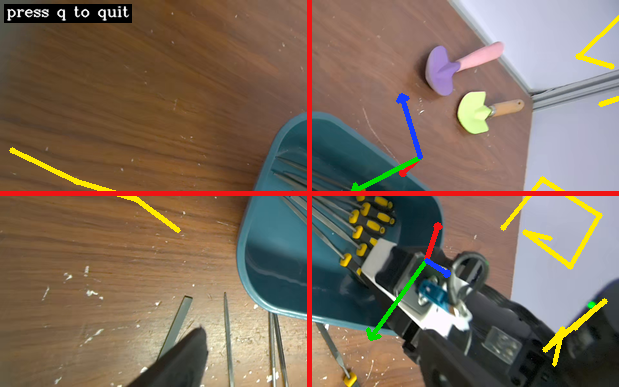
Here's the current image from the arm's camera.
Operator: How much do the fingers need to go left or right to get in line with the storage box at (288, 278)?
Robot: Left by 2.4 cm
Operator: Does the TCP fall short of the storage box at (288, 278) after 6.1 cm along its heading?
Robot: Yes
